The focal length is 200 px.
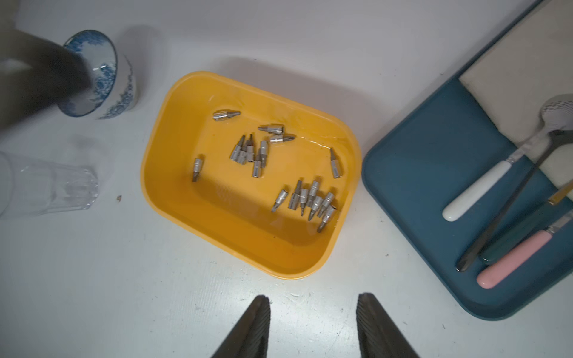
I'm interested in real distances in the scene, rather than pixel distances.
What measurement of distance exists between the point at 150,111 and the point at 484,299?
19.62 inches

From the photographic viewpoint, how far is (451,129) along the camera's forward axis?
23.9 centimetres

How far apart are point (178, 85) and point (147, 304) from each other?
0.299 meters

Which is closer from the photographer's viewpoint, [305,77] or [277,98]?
[277,98]

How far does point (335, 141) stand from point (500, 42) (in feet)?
0.642

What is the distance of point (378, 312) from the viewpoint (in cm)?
7.5

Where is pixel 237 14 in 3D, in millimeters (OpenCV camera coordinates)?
(-83, -239, 301)

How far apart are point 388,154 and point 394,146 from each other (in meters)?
0.011

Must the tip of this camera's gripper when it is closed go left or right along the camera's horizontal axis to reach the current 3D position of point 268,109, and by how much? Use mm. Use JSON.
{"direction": "left", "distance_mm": 35}

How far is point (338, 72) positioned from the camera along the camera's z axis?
0.270 metres

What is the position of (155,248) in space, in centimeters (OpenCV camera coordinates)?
(-20.7, 9.0, 30.2)

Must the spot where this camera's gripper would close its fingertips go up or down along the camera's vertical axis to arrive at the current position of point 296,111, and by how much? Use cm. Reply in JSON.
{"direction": "up", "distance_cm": 12.7}

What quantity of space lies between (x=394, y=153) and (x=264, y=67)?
0.693ft

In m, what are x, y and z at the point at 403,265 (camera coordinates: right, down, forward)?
(0.135, 0.092, 0.243)

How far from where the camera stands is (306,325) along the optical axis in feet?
0.852

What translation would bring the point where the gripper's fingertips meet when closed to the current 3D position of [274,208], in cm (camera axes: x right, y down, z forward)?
(-2.9, -2.0, 17.5)

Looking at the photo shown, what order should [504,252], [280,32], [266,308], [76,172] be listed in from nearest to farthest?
[266,308]
[504,252]
[280,32]
[76,172]

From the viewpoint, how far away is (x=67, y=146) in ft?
1.097

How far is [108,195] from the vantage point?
0.316 m

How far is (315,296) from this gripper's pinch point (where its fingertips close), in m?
0.187

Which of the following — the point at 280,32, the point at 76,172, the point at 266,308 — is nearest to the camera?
the point at 266,308

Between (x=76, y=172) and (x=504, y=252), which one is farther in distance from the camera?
(x=76, y=172)

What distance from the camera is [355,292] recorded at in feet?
0.824

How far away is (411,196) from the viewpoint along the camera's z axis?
0.243m

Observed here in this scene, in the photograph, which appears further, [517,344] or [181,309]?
[181,309]

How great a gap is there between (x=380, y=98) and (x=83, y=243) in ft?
1.612

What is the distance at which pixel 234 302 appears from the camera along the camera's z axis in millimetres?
278
